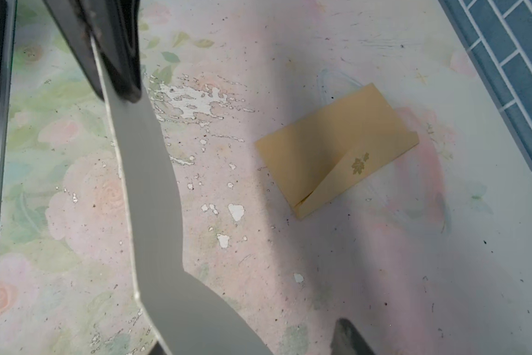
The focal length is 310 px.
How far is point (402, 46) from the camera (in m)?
0.53
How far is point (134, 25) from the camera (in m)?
0.11
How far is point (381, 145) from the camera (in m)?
0.44
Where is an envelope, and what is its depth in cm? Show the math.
Pixel: (332, 136)
Edge pixels: (316, 111), (360, 181)
Span in pixels = sqrt((360 - 316)**2 + (181 - 111)**2) = 83 px
True span ~ 10.9 cm
Distance from the camera = focal length * true span / span in pixels = 310 * 10.9 / 83 = 40.7 cm
